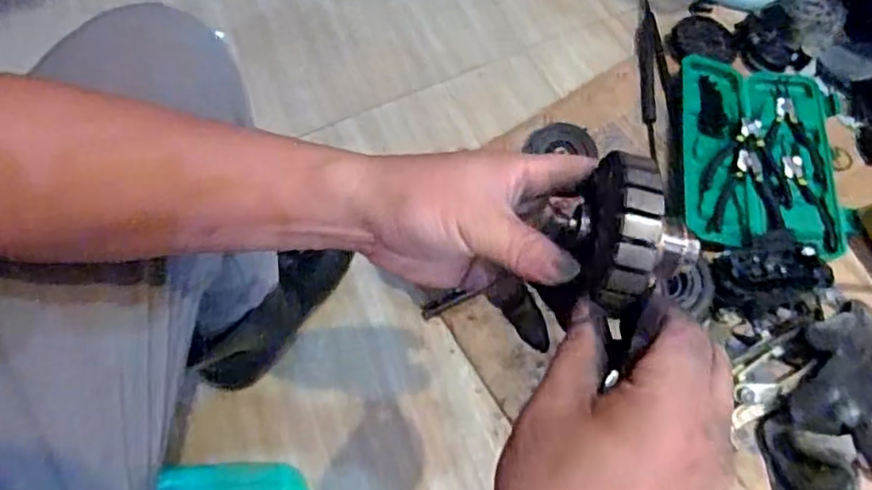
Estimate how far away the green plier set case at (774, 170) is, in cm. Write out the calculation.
Edge pixels: (725, 63), (725, 251)
Actual size ≈ 25.7 cm
Size in pixels = 251 - 63 = 188 px
Focal length ≈ 640 px
Depth = focal length × actual size / size in pixels = 640 × 25.7 / 188 = 87.5 cm
